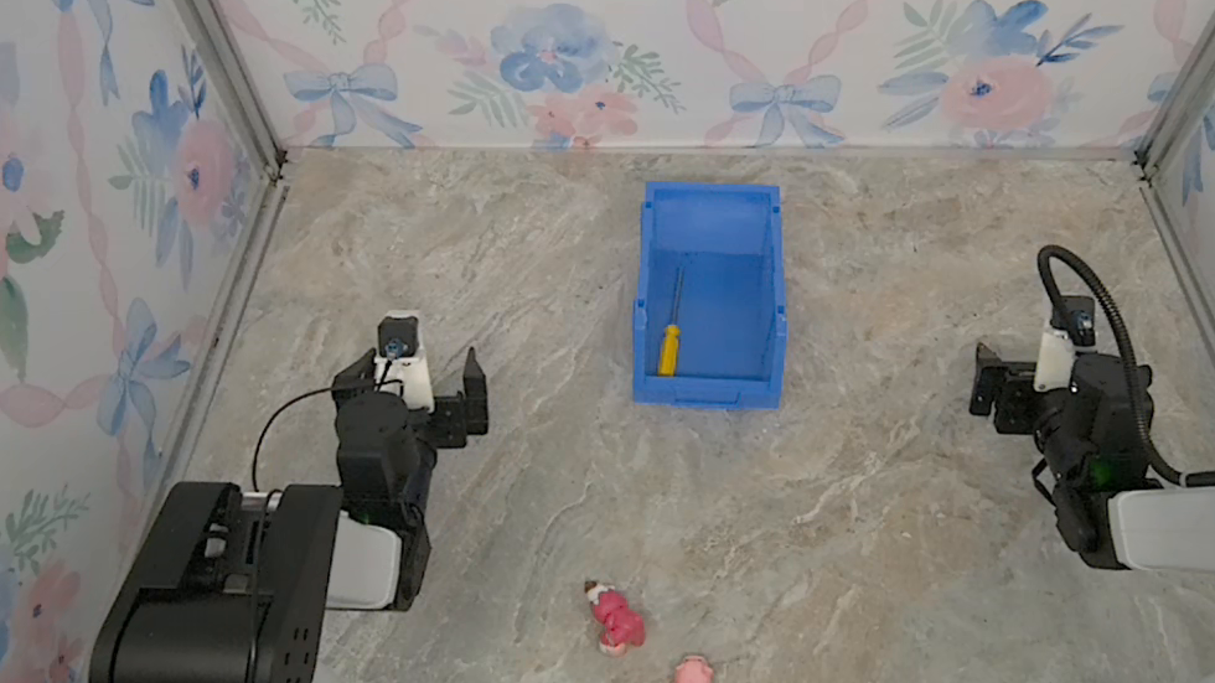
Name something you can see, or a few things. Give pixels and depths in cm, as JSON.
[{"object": "pink red toy figure", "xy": [620, 627], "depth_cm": 81.9}, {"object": "small pink toy", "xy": [694, 681], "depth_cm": 80.5}]
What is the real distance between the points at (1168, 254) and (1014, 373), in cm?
41.5
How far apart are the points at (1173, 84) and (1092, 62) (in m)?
0.119
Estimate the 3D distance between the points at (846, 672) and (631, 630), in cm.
19.6
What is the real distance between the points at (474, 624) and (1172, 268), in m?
0.894
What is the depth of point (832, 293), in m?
1.093
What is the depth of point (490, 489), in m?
0.937
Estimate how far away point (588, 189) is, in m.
1.191
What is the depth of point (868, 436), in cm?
97.3
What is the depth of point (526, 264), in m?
1.117
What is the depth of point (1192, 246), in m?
1.182
